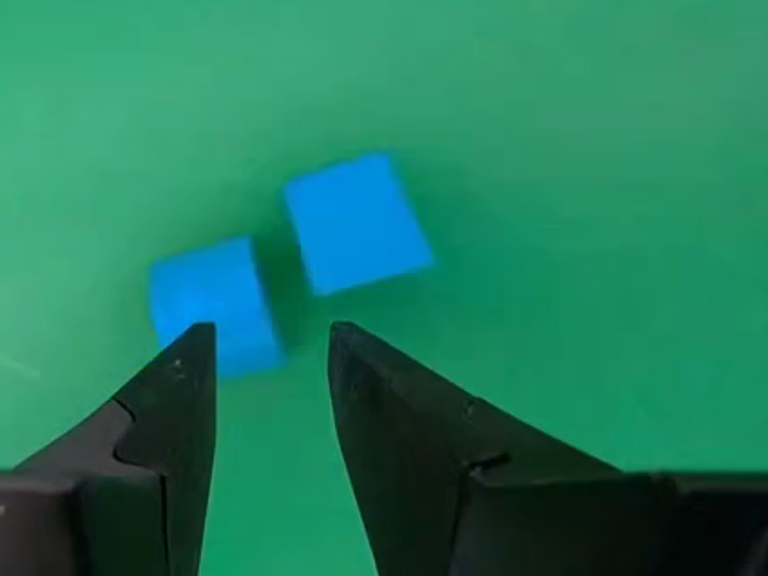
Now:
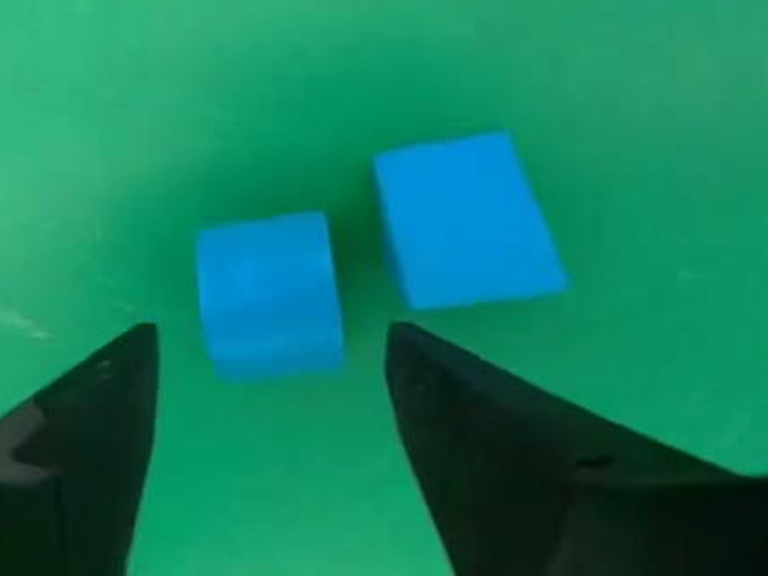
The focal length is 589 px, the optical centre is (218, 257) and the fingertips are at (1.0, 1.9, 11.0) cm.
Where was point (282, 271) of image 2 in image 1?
[218, 286]
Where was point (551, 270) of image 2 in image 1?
[421, 250]
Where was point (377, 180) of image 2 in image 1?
[287, 204]
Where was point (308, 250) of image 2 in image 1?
[237, 267]
